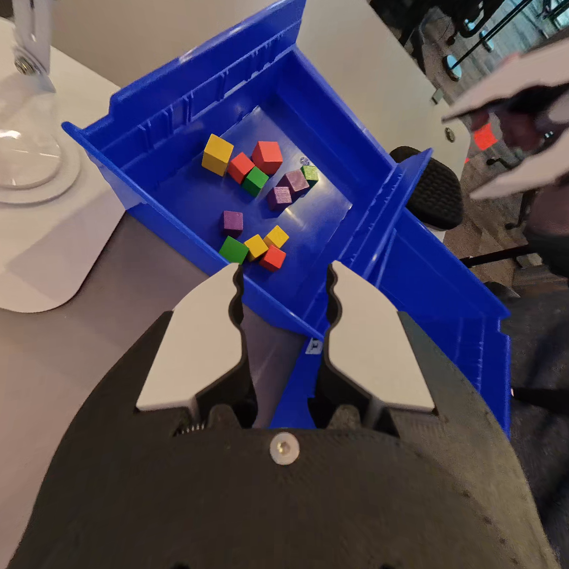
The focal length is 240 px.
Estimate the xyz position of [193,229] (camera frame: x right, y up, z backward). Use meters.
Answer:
(-0.096, 0.058, -0.251)

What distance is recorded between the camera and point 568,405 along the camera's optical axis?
0.227 metres

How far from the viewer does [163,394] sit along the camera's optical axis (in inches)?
2.47

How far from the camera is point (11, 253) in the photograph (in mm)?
186

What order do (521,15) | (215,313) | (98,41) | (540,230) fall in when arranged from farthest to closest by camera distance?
(521,15) → (540,230) → (98,41) → (215,313)

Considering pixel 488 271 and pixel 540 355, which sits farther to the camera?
pixel 488 271

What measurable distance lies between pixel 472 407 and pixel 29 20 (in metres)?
0.327

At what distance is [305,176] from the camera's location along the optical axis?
0.986 ft

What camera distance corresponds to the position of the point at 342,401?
7.1 centimetres

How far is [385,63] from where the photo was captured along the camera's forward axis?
1.498 ft

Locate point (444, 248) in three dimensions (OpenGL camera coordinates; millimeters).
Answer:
(178, 40, -265)

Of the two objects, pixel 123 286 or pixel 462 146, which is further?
pixel 462 146

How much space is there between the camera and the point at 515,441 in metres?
0.246

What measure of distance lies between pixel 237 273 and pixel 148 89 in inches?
5.87

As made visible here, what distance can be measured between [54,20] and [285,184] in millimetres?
265

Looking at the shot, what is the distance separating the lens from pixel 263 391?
0.834 ft

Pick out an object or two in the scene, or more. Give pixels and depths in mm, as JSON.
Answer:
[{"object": "blue box", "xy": [148, 197], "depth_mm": 153}, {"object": "black chair", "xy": [437, 194], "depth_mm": 425}]

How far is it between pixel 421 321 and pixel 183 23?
1.663 ft
